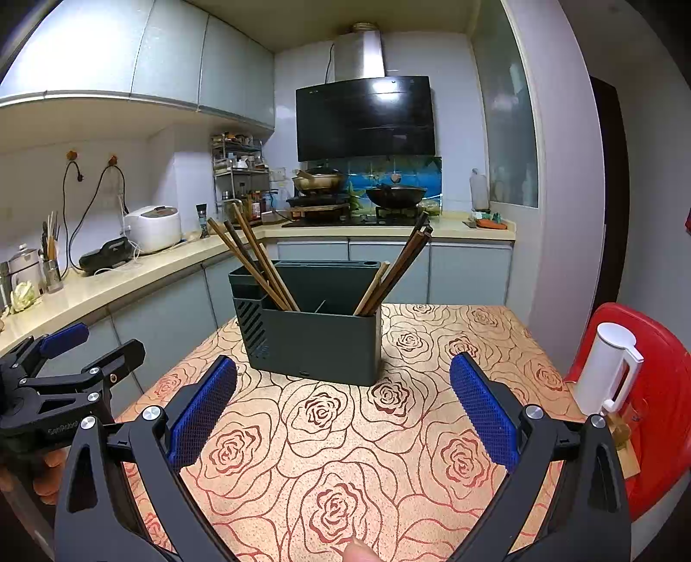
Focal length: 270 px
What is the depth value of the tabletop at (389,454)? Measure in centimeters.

Its depth is about 24.5 centimeters.

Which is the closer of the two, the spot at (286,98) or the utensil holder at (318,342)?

That's the utensil holder at (318,342).

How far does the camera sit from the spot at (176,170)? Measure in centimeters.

Close to 109.7 centimeters.

